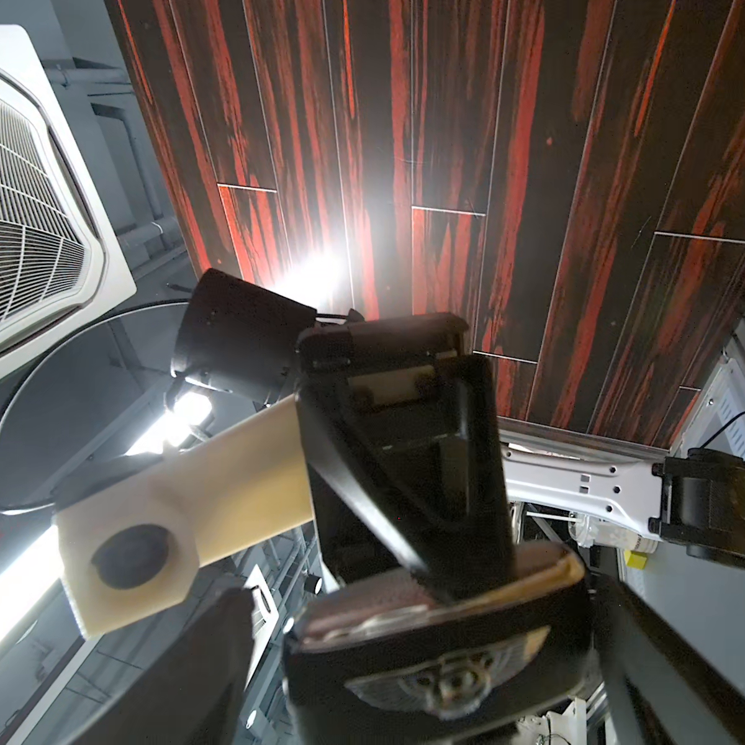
How far must the fingertips go to be at the winged badge @ x=446, y=689?
1) 3.8 cm 2) 1.9 cm
2
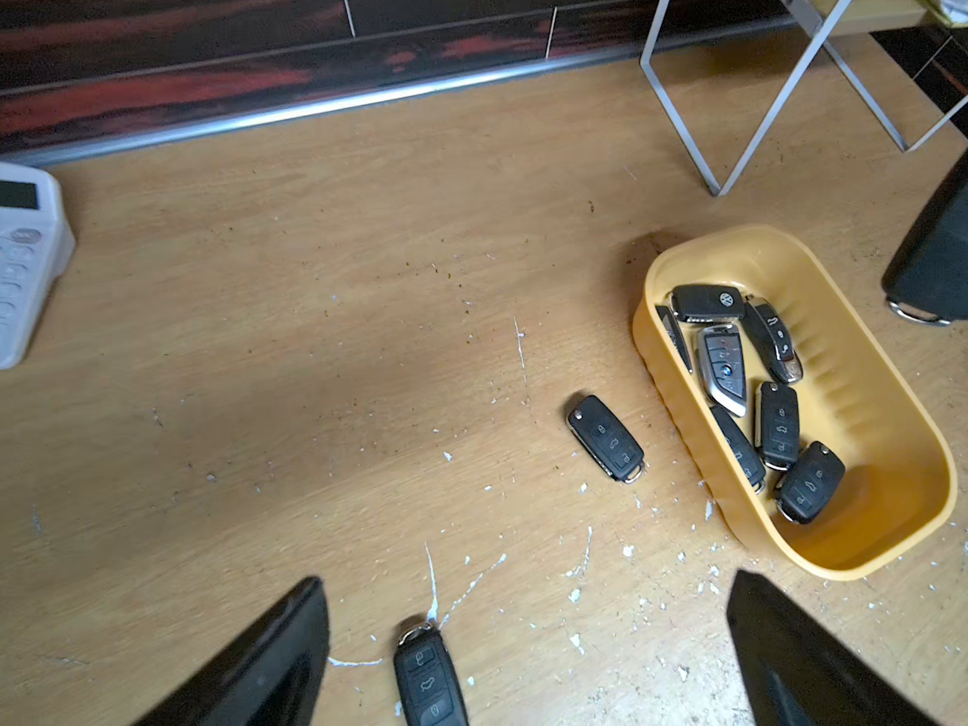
How far must the fingertips go to be at the yellow storage box @ x=868, y=393?
1) 101.8 cm 2) 51.5 cm 3) 36.7 cm 4) 72.4 cm
3
